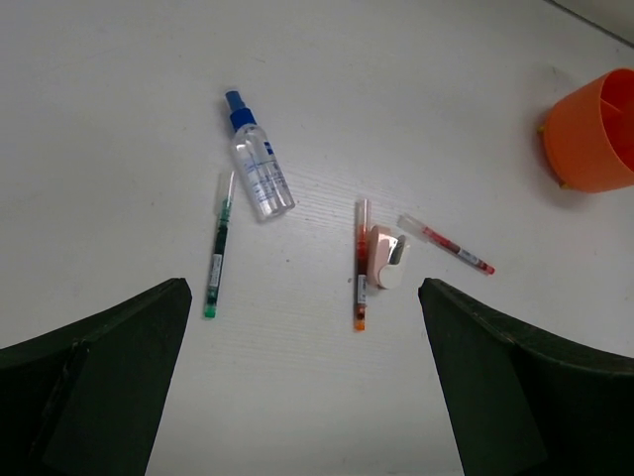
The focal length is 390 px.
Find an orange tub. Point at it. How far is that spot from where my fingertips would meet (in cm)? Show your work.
Where the fingertips would meet: at (304, 286), depth ≈ 14.9 cm
Orange tub: at (590, 139), depth ≈ 46.8 cm
Forward = object depth - fingertip depth = 46.8 - 14.9 = 31.9 cm
Right of the fingertips ≈ 33.7 cm
Down from the fingertips ≈ -14.4 cm
Distance = √(forward² + right² + down²) = √(31.9² + 33.7² + (-14.4)²) = 48.6 cm
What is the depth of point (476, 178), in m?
0.491
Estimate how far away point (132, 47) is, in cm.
36.3
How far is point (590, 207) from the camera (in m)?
0.562
